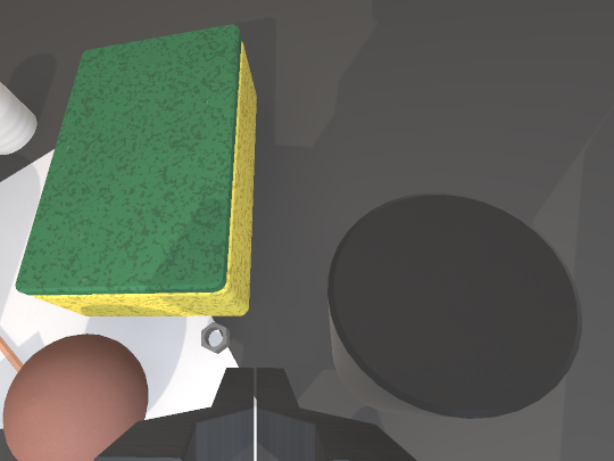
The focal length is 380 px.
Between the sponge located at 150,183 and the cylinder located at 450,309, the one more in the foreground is the cylinder.
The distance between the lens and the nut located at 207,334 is fourteen centimetres.
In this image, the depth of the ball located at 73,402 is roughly nine centimetres.
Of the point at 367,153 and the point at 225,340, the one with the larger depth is the point at 367,153.
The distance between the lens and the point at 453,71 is eighteen centimetres.
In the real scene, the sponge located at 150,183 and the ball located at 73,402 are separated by seven centimetres, point to point.
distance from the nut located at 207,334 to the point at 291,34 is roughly sixteen centimetres
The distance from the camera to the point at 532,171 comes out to sixteen centimetres.
